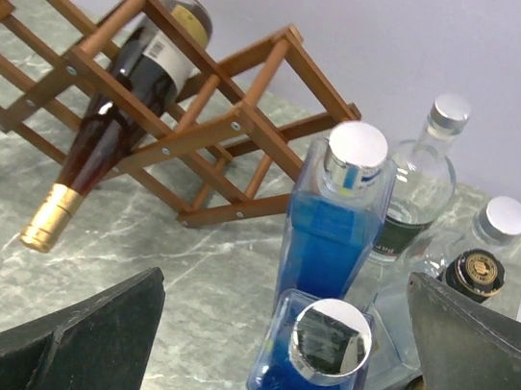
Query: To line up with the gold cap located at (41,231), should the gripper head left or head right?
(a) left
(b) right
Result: a
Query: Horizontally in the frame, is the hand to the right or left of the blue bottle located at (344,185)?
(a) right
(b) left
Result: b
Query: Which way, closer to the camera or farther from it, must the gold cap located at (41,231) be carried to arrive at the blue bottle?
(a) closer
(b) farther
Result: a
